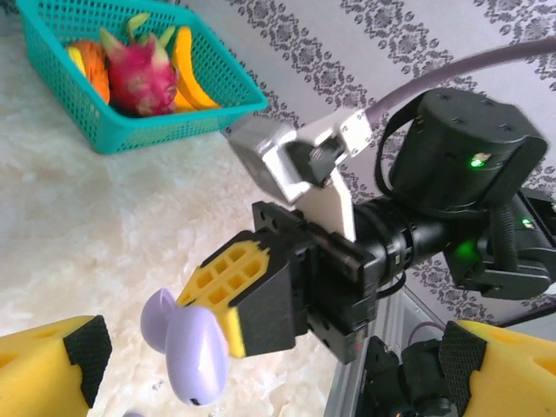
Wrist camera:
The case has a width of 26 millimeters.
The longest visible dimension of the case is 56 millimeters.
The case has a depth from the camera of 142 millimeters.
